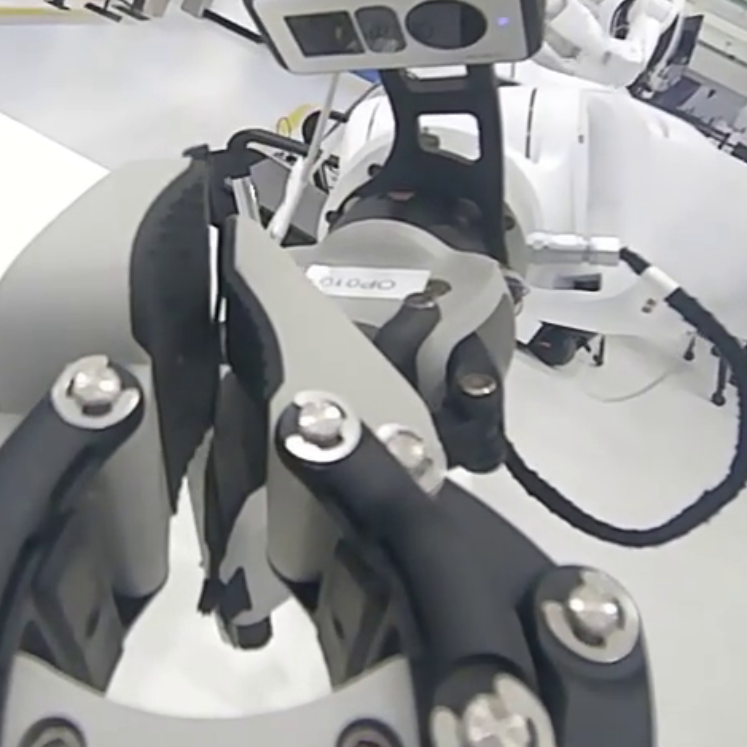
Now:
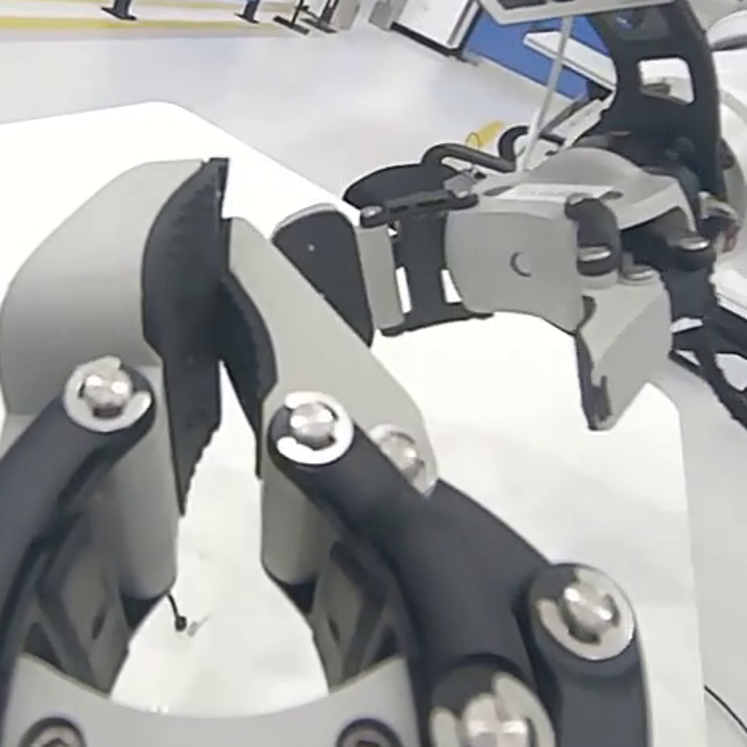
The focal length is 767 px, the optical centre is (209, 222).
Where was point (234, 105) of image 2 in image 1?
[48, 95]
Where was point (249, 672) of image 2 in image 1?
hidden
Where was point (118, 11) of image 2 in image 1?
out of view
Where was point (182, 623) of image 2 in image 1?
out of view
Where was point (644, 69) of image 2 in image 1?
moved
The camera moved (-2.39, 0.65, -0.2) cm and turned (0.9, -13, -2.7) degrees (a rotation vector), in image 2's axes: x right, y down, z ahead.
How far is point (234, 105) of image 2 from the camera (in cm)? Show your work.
Same point in image 1: (48, 95)
Lens distortion: small
Without the rotation = (48, 95) rotated by (-0.9, 13, 2.7) degrees = (230, 107)
Shift in x = 230 - 234 = -4 px, too small to triangulate
Depth by eye ~ 317.0 cm
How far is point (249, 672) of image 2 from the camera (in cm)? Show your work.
Same point in image 1: hidden, so can't triangulate
Depth by eye ~ 29.4 cm
